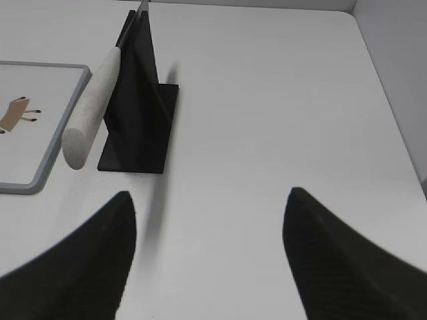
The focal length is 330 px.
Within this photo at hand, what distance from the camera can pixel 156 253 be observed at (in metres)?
0.328

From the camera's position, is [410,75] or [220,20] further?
[220,20]

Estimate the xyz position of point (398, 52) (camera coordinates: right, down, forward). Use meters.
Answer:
(0.256, -0.133, 0.461)

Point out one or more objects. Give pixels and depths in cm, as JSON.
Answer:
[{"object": "knife", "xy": [92, 106], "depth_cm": 25.0}, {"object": "stand", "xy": [142, 113], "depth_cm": 38.2}]

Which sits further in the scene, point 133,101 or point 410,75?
point 410,75

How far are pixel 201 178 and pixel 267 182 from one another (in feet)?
0.253

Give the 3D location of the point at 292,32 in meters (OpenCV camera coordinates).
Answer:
(0.135, -0.200, 0.570)

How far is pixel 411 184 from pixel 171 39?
1.350ft

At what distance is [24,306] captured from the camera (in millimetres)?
60

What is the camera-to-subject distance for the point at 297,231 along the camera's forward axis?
0.345ft

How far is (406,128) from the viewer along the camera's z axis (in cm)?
42.8

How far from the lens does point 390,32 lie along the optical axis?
0.482 metres

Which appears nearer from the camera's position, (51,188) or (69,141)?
(69,141)

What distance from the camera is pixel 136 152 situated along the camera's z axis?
37.4cm

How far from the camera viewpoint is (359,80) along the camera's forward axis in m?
0.496

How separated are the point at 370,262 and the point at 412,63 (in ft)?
1.442

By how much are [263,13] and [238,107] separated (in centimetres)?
25.1

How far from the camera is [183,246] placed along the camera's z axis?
13.10 inches
